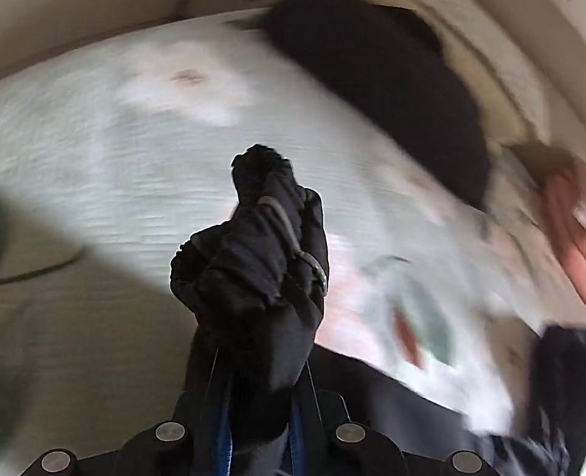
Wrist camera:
Operator: Find the distance between the point at column 338, row 333 and the camera. Give it in centimetres.
Robot: About 33.8 cm.
Operator: Which of the point at column 47, row 73 and the point at column 575, row 175 is the camera farther from?
Robot: The point at column 575, row 175.
Operator: 80 cm — is the point at column 305, row 146 closer than that to the camera? (Y/N)
Robot: Y.
Operator: Does the point at column 81, row 378 lie farther from the camera than the point at column 322, row 450? (Y/N)
Robot: Y.
Operator: How far off is the point at column 173, row 206 from whoever took this picture? Give it in centimetres.
Robot: About 29.7 cm.
Operator: What distance separates the point at column 47, row 73 from the point at column 305, row 146? Give it in centimetres.
Robot: About 32.5 cm.
Operator: How far do you reckon the point at column 81, row 378 is from the point at column 173, row 206? Give it in centimetres.
Robot: About 15.8 cm.
Operator: Can you measure the point at column 322, row 450 to the point at column 338, row 333? Give it in centimetres.
Robot: About 27.2 cm.
